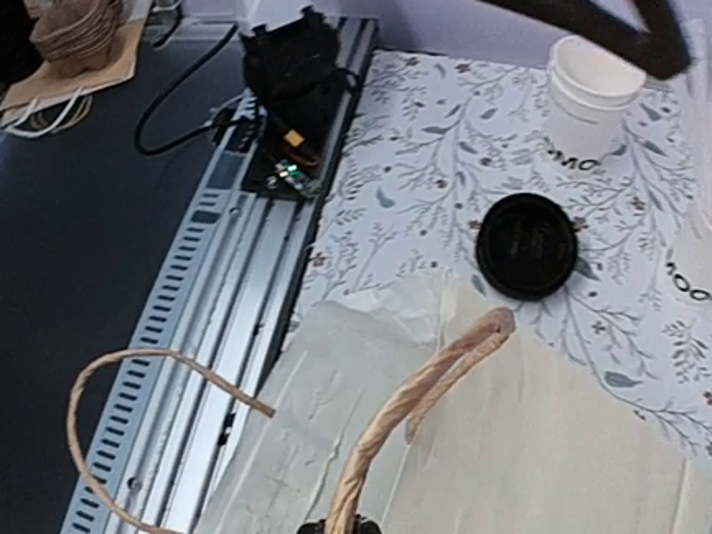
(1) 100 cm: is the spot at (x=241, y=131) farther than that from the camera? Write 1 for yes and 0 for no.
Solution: 0
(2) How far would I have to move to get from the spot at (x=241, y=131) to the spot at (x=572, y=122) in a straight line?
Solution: about 35.1 cm
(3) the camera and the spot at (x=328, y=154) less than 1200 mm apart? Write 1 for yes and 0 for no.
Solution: 1
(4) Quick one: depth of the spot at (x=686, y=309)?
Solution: about 45.7 cm
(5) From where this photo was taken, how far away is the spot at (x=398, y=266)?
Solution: about 50.4 cm
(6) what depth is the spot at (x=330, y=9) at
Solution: about 71.4 cm
